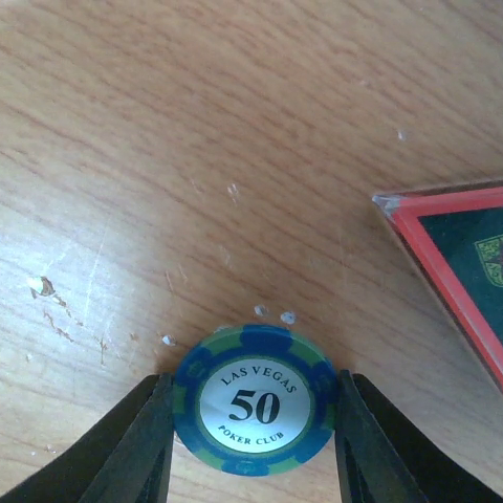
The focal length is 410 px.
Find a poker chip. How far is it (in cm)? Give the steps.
Position in the image: (256, 387)
Endpoints: (174, 400), (335, 400)
Apparent span = 335 − 174 = 161 px
Physical span ≈ 3.5 cm
Depth = focal length × physical span ÷ apparent span = 410 × 3.5 ÷ 161 = 8.9 cm
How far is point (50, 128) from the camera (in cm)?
8.1
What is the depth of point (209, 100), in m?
0.080
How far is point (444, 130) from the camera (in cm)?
8.1
